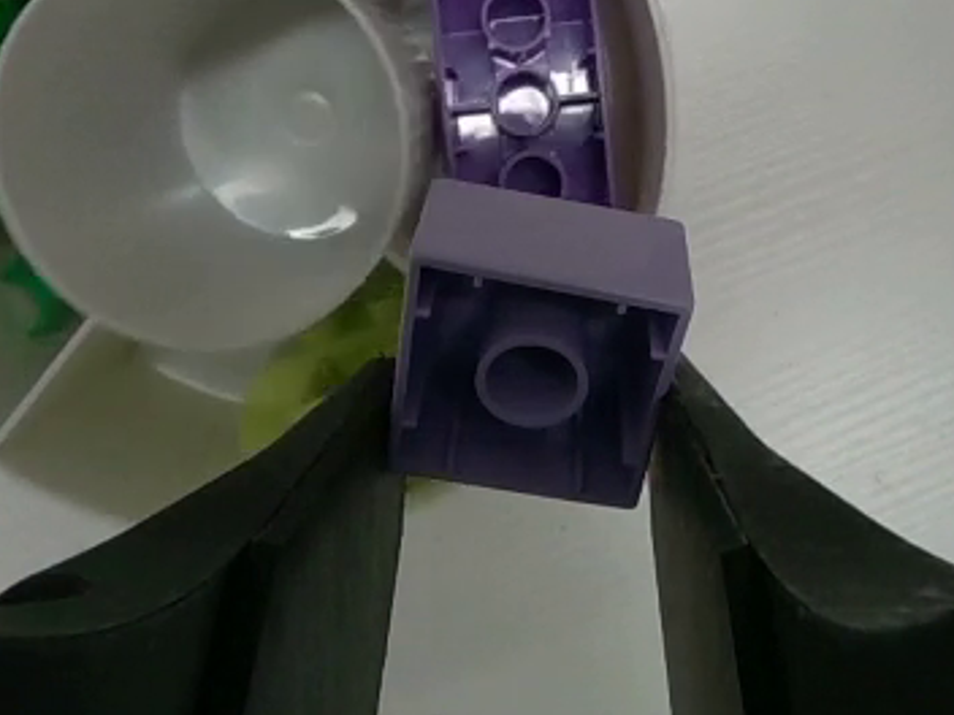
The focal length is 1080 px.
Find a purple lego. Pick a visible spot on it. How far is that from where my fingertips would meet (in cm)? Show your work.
Where the fingertips would meet: at (529, 379), depth ≈ 14.9 cm
Purple lego: at (546, 307), depth ≈ 13.4 cm
Forward = object depth - fingertip depth = 13.4 - 14.9 = -1.5 cm
Right of the fingertips ≈ 0.3 cm
Down from the fingertips ≈ -1.1 cm
Total distance = √(forward² + right² + down²) = √((-1.5)² + 0.3² + (-1.1)²) = 1.9 cm
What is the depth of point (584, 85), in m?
0.18
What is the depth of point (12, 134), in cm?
15.7
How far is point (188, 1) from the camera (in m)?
0.17
